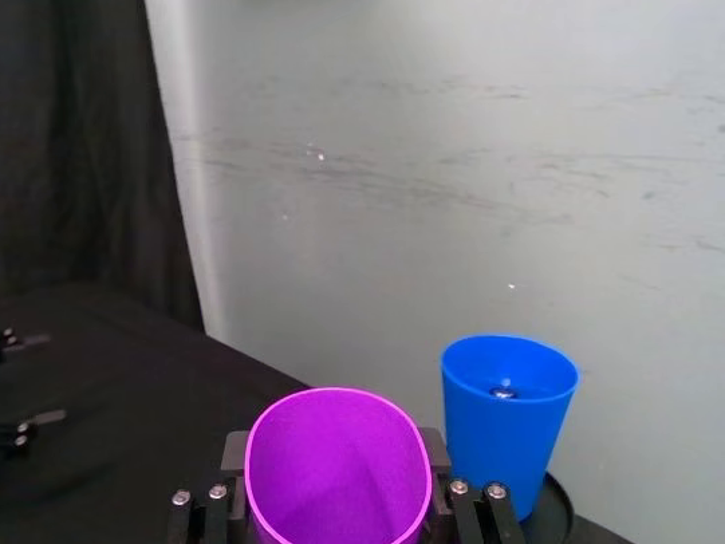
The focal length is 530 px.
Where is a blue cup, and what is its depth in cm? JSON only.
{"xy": [507, 417], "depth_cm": 22.6}
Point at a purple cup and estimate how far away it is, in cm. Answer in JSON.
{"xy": [335, 479], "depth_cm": 17.0}
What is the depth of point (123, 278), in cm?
101.0
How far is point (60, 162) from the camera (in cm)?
85.6
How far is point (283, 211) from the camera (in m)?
0.929
